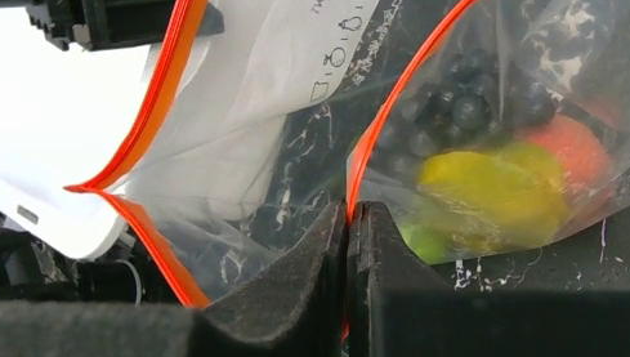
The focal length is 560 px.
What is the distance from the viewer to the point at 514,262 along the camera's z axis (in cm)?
35.0

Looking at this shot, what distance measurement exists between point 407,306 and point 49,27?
304 mm

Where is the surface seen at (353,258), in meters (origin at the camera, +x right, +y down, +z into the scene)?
(0.008, 0.016, 0.116)

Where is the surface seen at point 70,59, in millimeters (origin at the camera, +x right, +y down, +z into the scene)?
(-238, -117, 573)

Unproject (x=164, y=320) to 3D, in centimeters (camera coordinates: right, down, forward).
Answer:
(-1.0, 0.9, 3.8)

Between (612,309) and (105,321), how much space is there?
32 millimetres

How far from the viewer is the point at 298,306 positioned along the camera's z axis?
8.2 centimetres

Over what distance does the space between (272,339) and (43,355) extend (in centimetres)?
2.4

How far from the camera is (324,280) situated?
98 millimetres

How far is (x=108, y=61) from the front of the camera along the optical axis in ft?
1.874

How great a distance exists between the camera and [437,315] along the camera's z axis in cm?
3.6

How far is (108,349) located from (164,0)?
0.310m

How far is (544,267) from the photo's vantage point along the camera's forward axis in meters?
0.337

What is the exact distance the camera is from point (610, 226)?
0.315 metres

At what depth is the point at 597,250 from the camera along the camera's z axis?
0.319m

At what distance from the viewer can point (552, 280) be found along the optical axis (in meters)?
0.333
